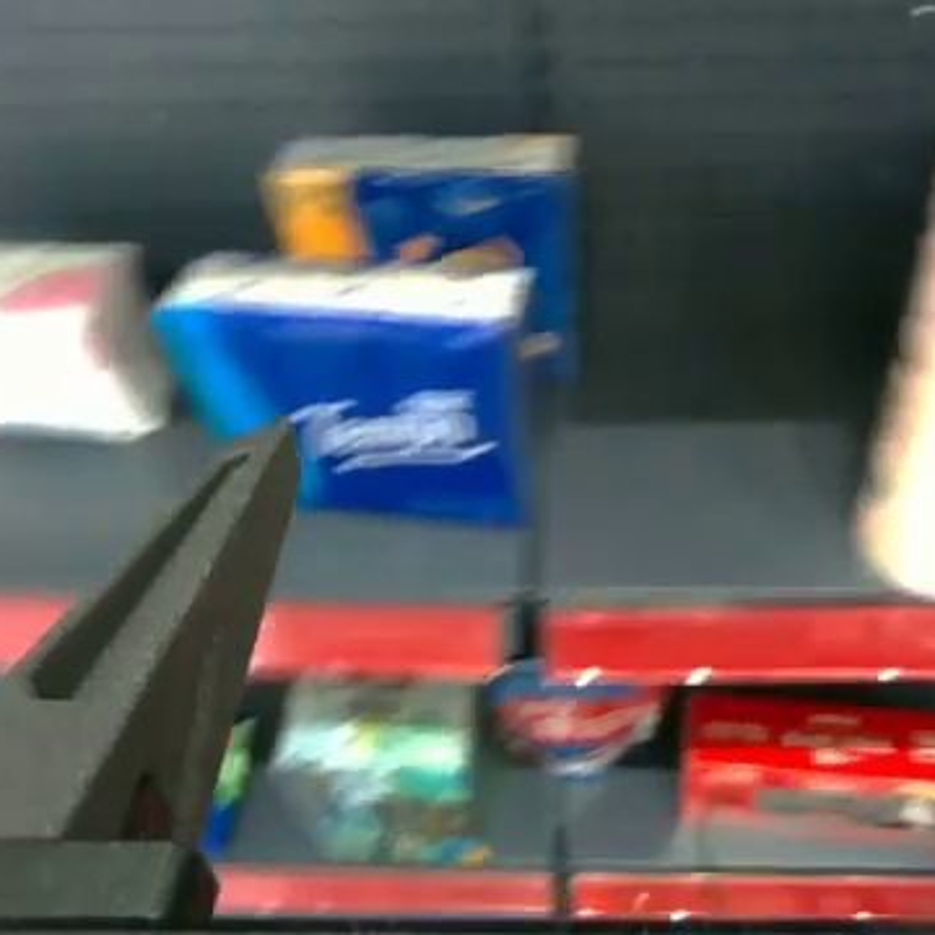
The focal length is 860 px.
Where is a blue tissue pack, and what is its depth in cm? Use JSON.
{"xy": [354, 351], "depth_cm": 39.1}
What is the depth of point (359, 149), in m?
0.48
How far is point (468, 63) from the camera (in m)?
0.52
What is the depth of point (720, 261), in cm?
61.2
